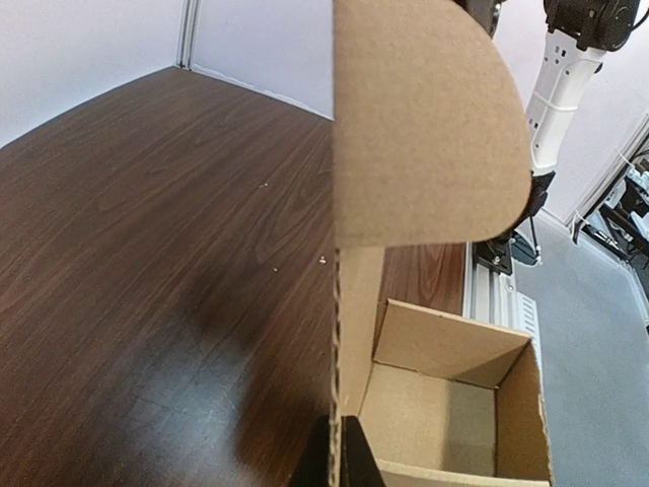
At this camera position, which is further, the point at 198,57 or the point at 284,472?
the point at 198,57

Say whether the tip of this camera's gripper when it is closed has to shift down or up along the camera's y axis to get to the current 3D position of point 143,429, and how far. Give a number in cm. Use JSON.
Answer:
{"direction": "down", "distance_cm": 7.3}

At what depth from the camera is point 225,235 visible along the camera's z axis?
35.1cm

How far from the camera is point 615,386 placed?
1.202 ft

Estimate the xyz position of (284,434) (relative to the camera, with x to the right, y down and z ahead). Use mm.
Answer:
(-37, 136, 232)

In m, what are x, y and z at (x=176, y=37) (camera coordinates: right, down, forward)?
(-0.364, -0.504, 0.632)

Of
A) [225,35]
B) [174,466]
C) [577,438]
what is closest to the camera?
[174,466]

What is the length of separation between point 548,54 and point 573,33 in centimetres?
4.5

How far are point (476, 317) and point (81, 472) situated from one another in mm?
422

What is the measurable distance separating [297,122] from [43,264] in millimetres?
470

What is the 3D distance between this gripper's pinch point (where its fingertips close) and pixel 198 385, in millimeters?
184

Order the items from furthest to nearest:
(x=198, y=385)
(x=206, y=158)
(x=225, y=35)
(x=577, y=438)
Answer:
(x=225, y=35) > (x=206, y=158) > (x=577, y=438) > (x=198, y=385)

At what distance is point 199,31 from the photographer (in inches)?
25.33

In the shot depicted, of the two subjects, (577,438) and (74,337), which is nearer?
(74,337)

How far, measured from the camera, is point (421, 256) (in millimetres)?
433

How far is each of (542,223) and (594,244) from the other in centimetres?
21.0

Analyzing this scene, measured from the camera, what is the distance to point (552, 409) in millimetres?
314

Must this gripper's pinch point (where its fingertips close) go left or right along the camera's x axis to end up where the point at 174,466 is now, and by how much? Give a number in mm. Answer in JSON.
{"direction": "left", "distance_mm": 110}

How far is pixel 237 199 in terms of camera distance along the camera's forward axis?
0.397 metres

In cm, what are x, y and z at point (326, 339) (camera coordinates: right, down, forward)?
(-0.6, 7.8, 30.4)

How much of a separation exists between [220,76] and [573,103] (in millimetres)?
716

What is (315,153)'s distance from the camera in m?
0.524

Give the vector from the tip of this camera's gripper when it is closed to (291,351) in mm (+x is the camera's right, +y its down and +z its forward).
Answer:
(-37, 31, 191)

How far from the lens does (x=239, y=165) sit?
1.458ft

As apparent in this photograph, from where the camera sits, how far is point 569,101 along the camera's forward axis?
0.314m

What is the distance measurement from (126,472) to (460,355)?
0.260 meters

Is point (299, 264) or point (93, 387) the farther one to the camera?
point (299, 264)
